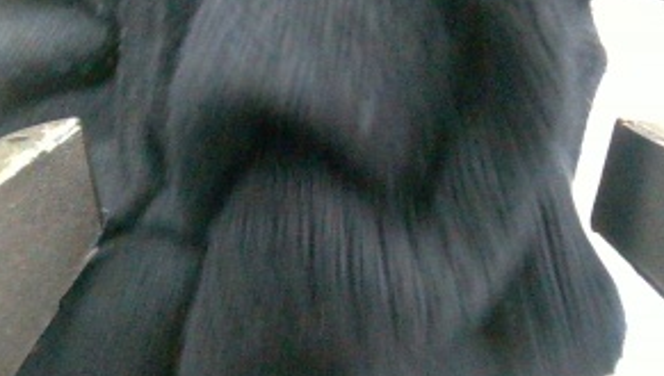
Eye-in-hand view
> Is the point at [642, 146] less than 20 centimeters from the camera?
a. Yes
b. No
a
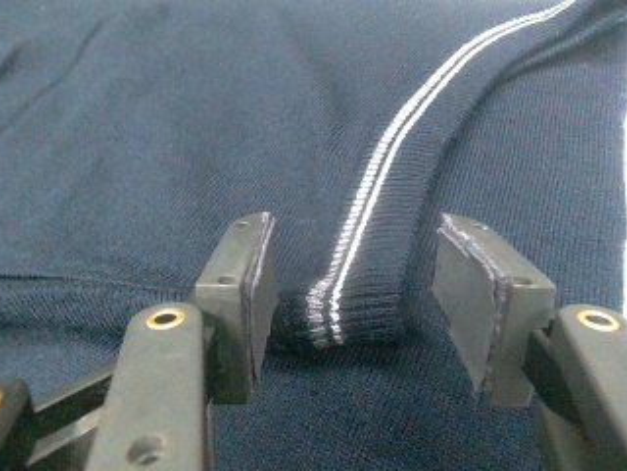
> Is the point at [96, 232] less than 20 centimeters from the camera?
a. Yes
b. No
a
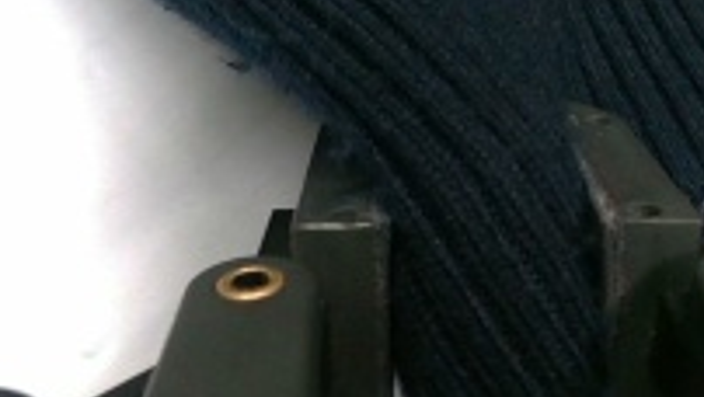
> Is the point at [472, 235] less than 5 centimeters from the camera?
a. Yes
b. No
b
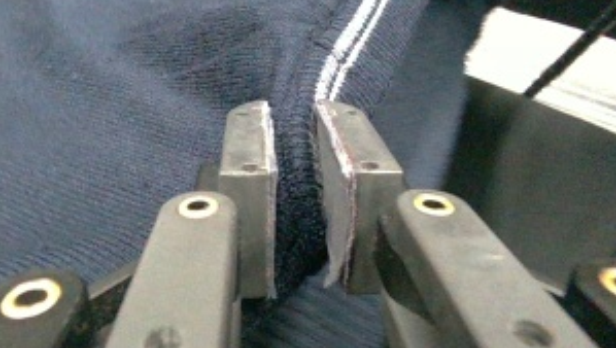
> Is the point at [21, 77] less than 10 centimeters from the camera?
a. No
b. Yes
a
